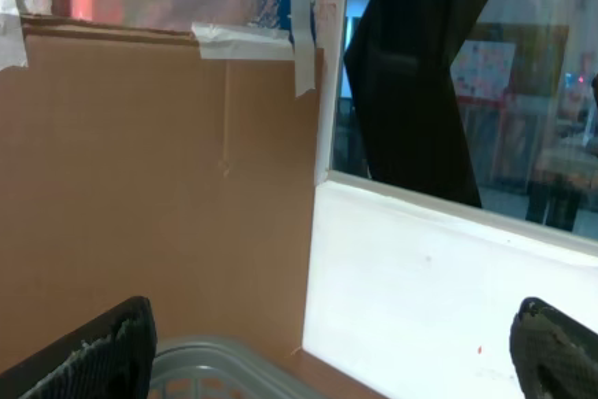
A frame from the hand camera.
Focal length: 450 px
### Looking at this frame, how far are the fingertips from the grey basket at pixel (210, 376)? Report lengths in centimeters.
45.0 centimeters.

